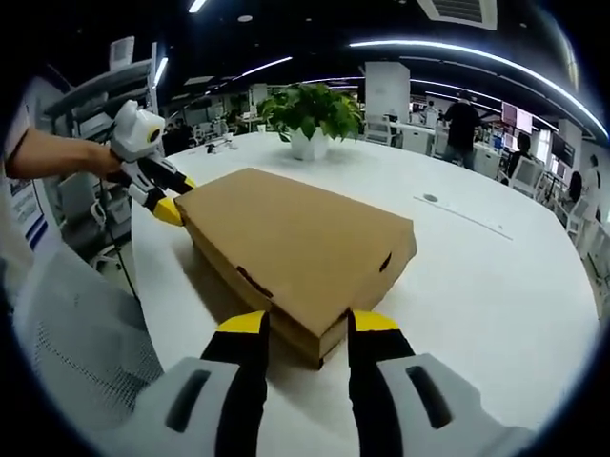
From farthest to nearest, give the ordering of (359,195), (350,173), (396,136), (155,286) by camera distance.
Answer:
(396,136) > (350,173) > (359,195) > (155,286)

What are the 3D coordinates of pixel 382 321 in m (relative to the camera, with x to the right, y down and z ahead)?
(0.040, 0.049, 0.090)

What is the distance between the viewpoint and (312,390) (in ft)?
0.434

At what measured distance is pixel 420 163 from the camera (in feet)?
2.372

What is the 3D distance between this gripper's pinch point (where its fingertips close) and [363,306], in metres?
0.030

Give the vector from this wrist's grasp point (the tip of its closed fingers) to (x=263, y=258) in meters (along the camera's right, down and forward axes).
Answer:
(-0.043, -0.030, 0.021)

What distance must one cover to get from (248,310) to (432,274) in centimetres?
24.8

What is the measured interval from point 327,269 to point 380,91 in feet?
19.427

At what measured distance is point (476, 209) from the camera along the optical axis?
1.273ft

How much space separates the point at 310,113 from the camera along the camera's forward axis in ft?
1.888

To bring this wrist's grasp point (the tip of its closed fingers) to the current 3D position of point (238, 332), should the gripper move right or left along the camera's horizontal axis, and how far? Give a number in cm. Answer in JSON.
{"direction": "left", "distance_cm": 4.3}

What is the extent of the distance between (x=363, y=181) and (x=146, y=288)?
1.805 feet

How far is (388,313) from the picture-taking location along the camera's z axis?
198 millimetres

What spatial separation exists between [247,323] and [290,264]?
5.8 cm

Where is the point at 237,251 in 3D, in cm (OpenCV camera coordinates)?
(-5.5, 2.2, 15.6)

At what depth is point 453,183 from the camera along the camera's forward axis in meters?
0.542

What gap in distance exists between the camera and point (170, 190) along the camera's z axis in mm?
556

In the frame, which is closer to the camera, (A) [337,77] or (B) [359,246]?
(B) [359,246]

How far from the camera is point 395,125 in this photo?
2739mm

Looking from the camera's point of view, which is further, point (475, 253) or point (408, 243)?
point (475, 253)

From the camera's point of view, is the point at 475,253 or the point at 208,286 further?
the point at 475,253

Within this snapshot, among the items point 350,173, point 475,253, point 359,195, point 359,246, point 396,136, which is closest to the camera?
point 359,246

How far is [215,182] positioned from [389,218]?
251 millimetres

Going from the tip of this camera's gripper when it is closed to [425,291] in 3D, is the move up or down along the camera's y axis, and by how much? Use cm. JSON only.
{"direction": "down", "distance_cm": 3.0}

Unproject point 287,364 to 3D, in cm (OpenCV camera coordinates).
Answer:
(-1.7, 13.1, 15.6)

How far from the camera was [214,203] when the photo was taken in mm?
228

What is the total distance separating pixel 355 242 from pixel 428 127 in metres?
5.298
